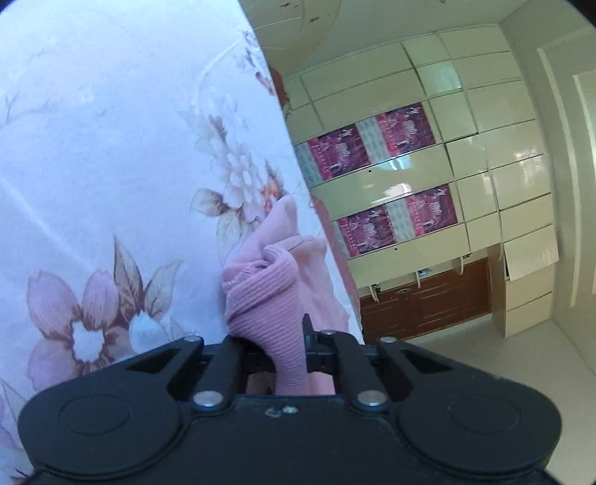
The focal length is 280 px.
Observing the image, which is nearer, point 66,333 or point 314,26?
point 66,333

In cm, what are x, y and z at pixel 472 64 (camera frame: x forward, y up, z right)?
(159.3, 163.9, 157.6)

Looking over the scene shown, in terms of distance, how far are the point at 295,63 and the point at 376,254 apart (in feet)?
5.858

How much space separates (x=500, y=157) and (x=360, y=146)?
134.4 cm

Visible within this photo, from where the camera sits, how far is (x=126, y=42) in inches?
4.07

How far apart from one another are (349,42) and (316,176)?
1191 mm

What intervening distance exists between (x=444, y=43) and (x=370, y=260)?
216.2cm

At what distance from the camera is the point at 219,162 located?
0.601ft

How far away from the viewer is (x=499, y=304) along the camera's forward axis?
100.80 inches

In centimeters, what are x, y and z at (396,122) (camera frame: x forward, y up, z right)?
(202.0, 109.2, 87.9)

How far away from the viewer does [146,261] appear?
10.4 cm

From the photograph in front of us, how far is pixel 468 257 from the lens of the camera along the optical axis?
2699mm

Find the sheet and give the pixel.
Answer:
[112,149]

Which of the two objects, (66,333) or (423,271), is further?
(423,271)

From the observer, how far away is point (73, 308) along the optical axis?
0.066 metres

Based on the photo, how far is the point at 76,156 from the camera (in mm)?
77

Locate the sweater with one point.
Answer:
[268,284]

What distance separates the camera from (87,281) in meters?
0.074

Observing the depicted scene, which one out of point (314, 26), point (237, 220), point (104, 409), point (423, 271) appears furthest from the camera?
point (423, 271)
